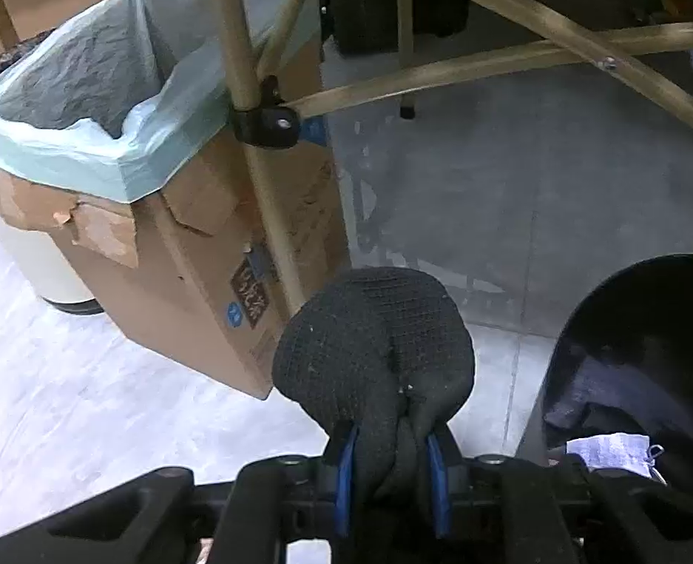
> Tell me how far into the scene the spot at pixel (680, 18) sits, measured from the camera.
Around 35.9 in.
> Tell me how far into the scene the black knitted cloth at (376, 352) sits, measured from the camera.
Around 6.1 in.
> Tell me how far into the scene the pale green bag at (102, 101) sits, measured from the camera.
Around 18.6 in.
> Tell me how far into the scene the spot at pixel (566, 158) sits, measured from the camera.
Around 28.7 in.
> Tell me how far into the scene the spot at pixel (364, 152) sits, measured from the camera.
Around 30.6 in.
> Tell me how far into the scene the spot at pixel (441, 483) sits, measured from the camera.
Around 4.0 in.
